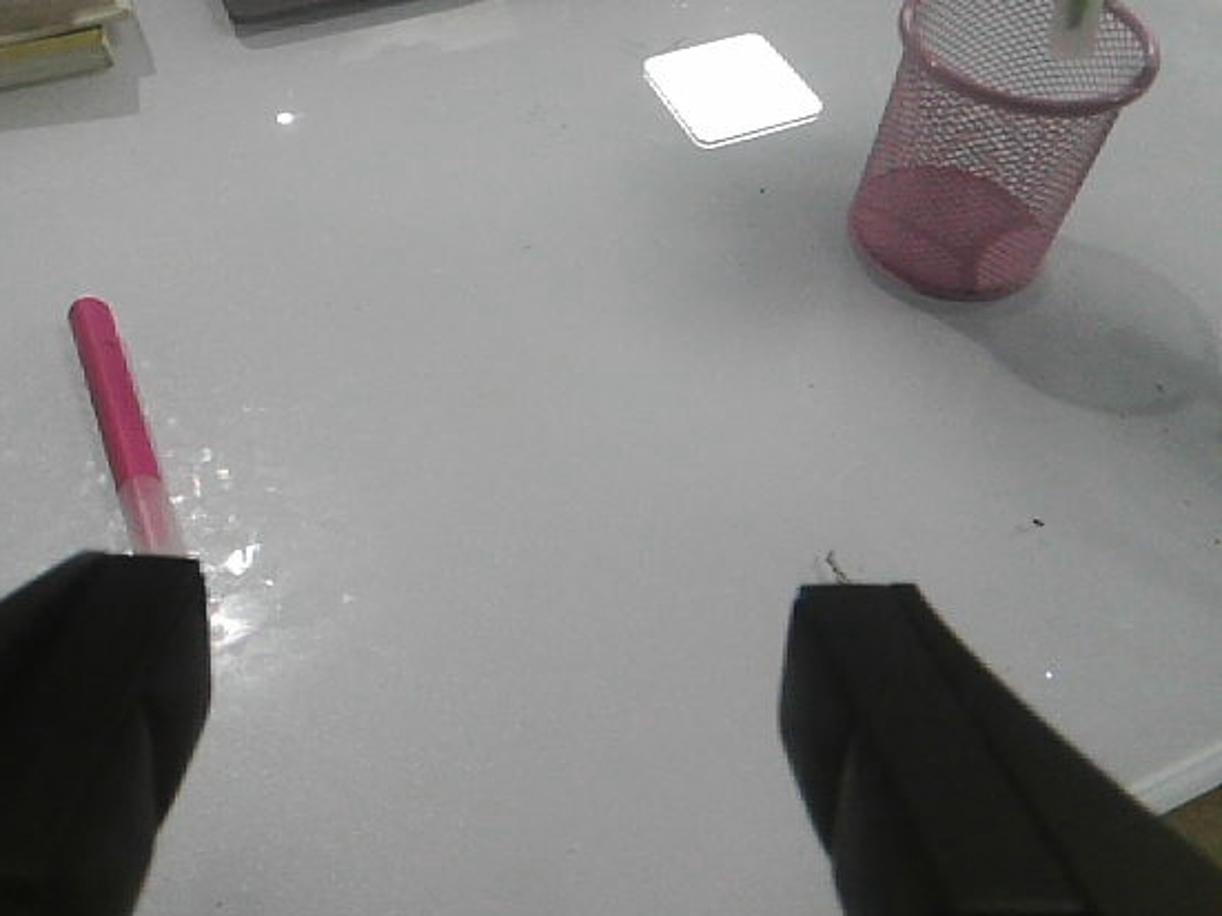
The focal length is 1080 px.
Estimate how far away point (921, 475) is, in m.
0.39
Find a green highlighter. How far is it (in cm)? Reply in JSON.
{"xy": [1076, 34], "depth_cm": 36.1}
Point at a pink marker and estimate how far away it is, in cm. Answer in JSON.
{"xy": [154, 533], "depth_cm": 36.8}
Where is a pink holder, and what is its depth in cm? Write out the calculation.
Location: (996, 123)
Edge pixels: (897, 75), (1078, 183)
Size in pixels = sqrt((1078 - 897)**2 + (183 - 75)**2) = 211 px
True size ~ 7.6 cm
Depth = focal length * true size / size in pixels = 1080 * 7.6 / 211 = 38.9 cm
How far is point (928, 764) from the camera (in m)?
0.08
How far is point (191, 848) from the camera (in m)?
0.31
